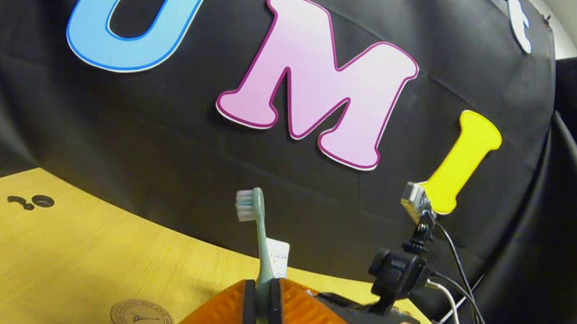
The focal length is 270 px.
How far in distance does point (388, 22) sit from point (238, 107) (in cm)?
39.1

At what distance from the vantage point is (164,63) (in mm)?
427

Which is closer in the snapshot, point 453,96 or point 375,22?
point 375,22

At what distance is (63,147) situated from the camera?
45.5 centimetres

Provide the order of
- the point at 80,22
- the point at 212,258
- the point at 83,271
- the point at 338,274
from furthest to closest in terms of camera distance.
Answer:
the point at 338,274, the point at 212,258, the point at 80,22, the point at 83,271

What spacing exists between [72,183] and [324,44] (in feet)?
2.276

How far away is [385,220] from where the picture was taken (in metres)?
0.625

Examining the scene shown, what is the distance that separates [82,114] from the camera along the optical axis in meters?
0.433

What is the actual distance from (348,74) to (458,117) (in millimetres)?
320

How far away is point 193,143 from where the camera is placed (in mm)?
496

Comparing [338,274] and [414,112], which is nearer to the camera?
[414,112]

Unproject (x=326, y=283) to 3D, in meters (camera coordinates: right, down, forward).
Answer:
(0.104, 0.357, 0.631)

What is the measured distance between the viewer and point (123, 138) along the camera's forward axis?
0.471 m

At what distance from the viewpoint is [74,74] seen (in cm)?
39.1

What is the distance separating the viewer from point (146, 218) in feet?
1.853

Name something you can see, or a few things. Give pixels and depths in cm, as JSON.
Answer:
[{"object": "round coaster", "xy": [140, 318], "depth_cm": 28.7}]

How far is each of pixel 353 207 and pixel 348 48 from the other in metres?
0.392

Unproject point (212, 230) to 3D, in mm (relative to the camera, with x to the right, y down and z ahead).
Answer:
(-173, 179, 579)
